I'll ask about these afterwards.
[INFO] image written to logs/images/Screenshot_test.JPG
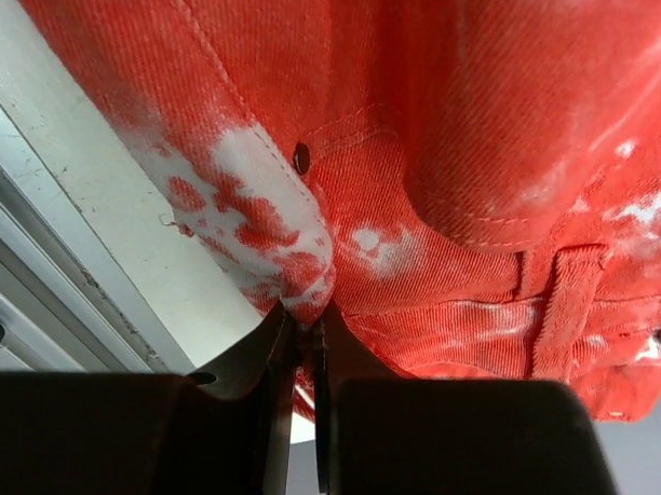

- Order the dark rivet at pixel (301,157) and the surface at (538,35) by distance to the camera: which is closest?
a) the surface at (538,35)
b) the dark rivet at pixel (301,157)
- a
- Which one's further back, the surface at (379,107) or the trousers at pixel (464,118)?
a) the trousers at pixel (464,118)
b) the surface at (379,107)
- b
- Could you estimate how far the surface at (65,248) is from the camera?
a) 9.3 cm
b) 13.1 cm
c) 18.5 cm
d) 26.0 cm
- b
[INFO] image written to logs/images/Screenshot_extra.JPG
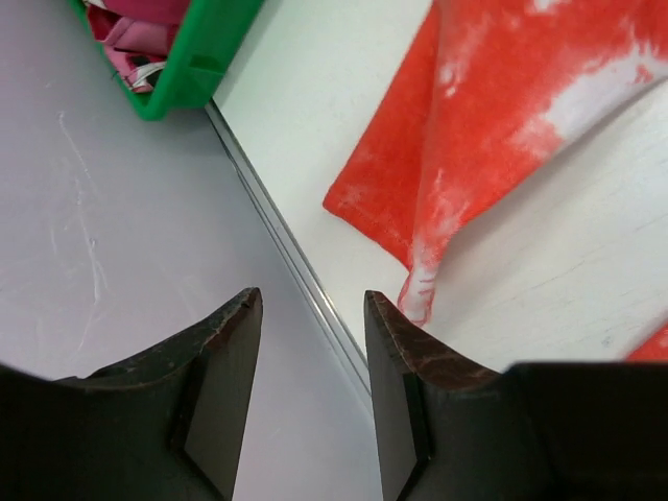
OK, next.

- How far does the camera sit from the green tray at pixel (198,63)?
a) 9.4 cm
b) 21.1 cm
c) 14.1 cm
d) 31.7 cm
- d
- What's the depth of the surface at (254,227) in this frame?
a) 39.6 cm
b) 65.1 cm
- a
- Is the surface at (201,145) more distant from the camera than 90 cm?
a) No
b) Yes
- a
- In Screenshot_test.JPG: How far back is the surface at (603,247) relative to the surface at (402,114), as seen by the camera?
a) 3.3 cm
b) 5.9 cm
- a
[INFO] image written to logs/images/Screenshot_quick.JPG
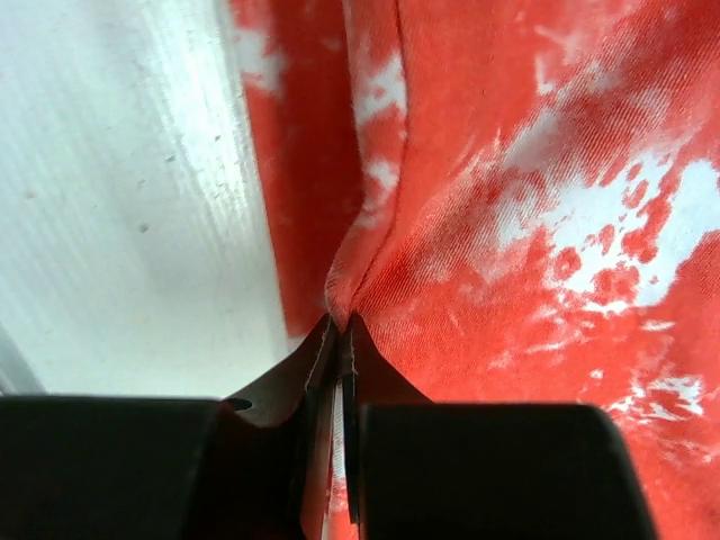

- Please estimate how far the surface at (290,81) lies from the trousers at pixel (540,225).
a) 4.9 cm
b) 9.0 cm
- b
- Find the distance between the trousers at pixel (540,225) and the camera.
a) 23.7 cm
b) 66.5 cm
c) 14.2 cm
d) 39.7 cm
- c
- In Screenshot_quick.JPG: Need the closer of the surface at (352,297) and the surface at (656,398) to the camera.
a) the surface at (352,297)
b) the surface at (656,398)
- a
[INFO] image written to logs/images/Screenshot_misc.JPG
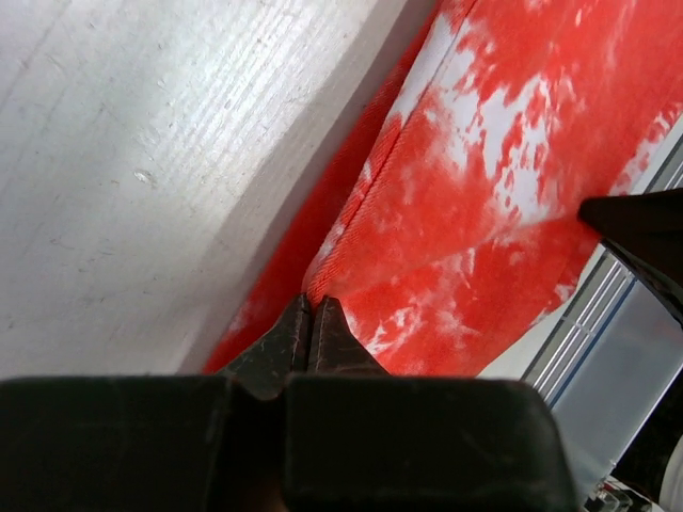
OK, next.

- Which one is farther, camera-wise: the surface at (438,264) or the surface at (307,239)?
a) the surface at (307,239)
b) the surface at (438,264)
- b
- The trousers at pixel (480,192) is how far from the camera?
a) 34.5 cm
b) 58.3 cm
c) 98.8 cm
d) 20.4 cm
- d
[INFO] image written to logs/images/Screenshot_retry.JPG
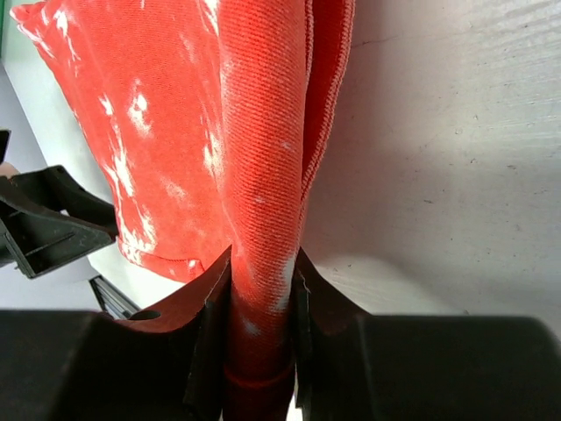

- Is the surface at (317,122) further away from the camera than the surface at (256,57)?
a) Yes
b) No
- a
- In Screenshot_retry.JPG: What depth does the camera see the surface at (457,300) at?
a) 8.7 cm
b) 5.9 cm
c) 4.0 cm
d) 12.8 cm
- d
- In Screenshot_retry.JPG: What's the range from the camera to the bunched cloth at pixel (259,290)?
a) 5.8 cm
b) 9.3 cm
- b
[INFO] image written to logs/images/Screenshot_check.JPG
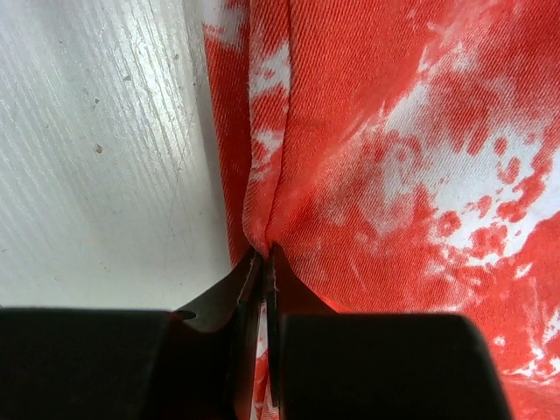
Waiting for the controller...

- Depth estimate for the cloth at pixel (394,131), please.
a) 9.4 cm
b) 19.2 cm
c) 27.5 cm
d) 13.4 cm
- d
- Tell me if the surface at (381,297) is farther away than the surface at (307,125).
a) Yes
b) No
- a
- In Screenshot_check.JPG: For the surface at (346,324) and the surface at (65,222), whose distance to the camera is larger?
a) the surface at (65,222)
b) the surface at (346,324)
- a
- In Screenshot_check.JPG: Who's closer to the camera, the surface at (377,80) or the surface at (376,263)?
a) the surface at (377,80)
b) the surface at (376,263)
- a
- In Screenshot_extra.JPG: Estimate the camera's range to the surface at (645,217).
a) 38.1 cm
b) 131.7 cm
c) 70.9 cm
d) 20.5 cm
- d
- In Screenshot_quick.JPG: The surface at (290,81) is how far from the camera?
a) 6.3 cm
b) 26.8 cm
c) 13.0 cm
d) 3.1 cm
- c
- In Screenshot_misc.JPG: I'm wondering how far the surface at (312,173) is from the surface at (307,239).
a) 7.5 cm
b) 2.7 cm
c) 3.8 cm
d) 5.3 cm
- b
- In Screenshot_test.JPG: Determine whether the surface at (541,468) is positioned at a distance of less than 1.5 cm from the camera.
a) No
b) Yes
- a
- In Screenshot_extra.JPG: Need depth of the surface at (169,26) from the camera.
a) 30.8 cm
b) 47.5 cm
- a
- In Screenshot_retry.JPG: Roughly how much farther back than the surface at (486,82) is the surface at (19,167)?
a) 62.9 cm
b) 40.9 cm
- a
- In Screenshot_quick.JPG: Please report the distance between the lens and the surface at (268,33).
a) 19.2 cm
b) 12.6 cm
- b
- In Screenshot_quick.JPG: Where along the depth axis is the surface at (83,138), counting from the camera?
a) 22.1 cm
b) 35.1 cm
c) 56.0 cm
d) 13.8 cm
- d
